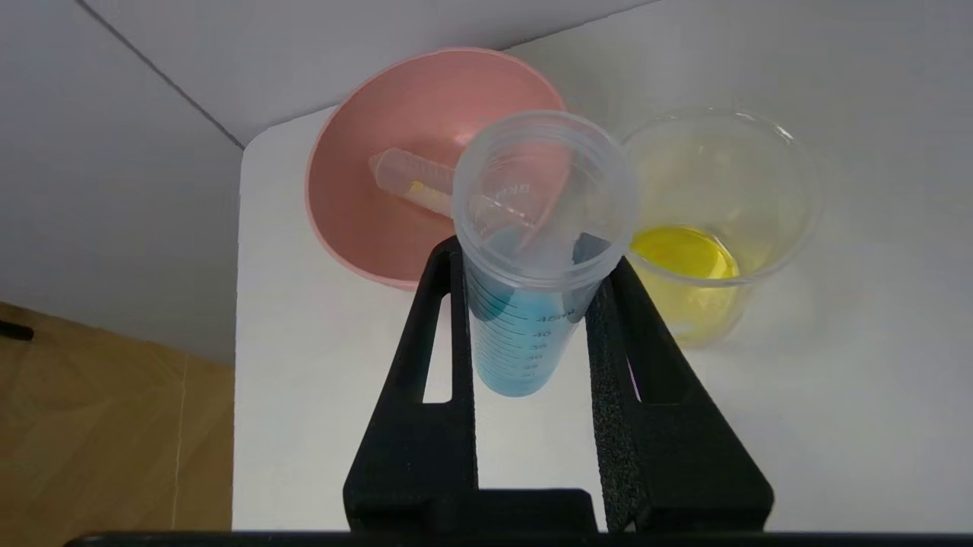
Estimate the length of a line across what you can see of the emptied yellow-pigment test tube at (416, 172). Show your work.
Real span ≈ 2.8 cm
Endpoints: (406, 199), (422, 157)
Apparent span = √((422 − 406)² + (199 − 157)²) = 45 px
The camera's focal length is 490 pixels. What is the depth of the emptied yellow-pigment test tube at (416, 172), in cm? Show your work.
Distance from the camera = focal length × real span ÷ apparent span = 490 × 2.8 ÷ 45 = 30.5 cm
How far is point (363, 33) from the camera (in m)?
0.344
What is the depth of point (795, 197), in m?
0.193
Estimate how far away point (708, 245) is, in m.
0.286
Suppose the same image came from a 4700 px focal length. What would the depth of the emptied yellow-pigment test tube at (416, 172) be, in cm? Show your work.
Distance from the camera = focal length × real span ÷ apparent span = 4700 × 2.8 ÷ 45 = 292.4 cm
